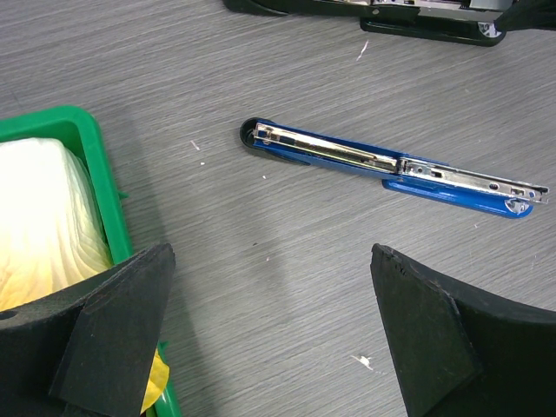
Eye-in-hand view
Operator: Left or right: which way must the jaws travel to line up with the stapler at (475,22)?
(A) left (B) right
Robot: (B)
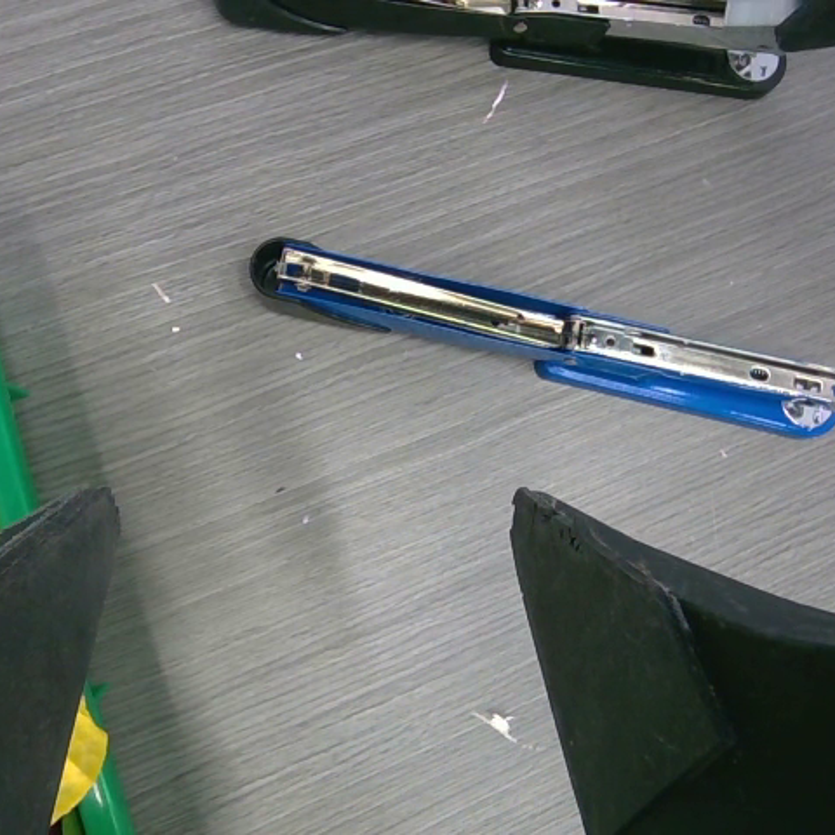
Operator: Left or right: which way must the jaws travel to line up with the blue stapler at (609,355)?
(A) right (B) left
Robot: (A)
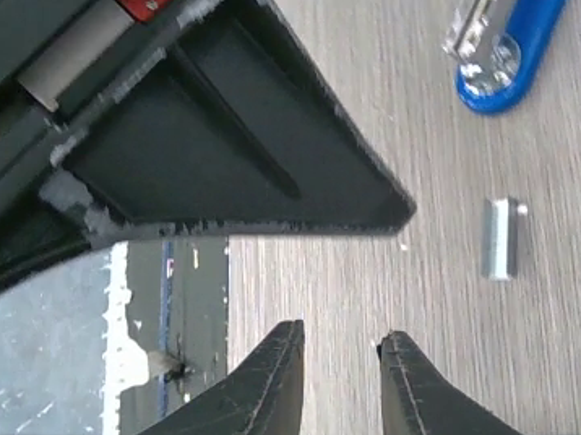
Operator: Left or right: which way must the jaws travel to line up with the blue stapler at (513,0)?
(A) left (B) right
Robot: (B)
